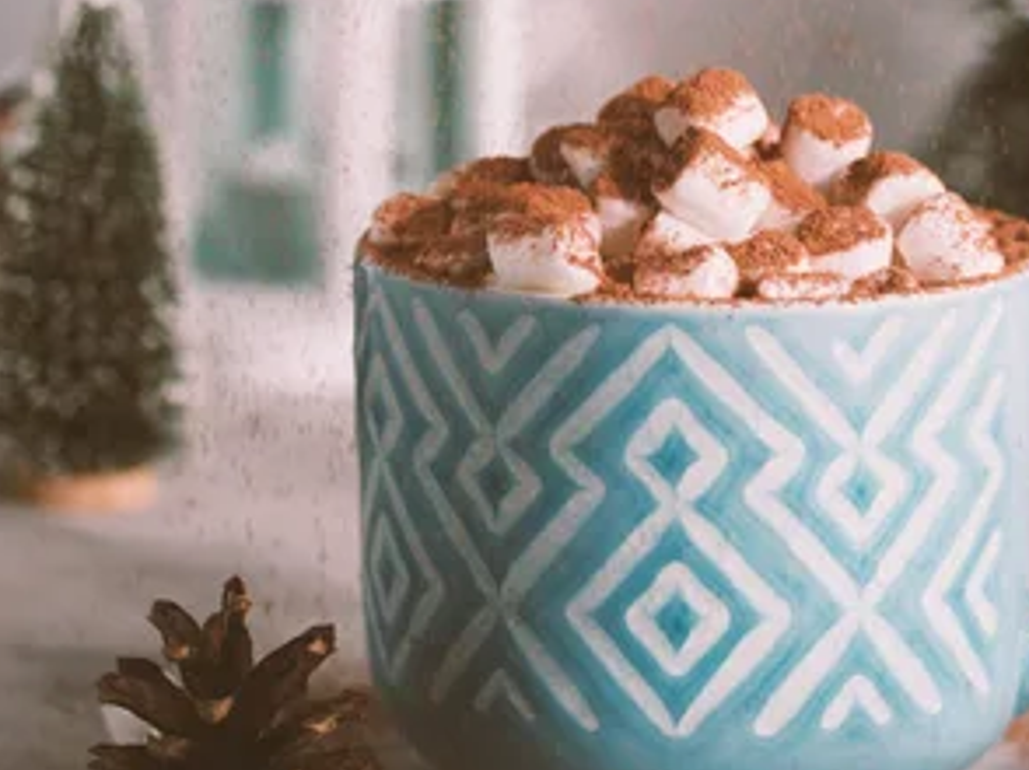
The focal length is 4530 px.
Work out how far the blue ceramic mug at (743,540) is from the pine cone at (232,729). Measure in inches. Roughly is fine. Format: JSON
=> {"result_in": 4}
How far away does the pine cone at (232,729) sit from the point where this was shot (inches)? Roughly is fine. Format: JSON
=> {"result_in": 27}
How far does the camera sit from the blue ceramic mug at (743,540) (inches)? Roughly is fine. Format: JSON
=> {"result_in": 26}
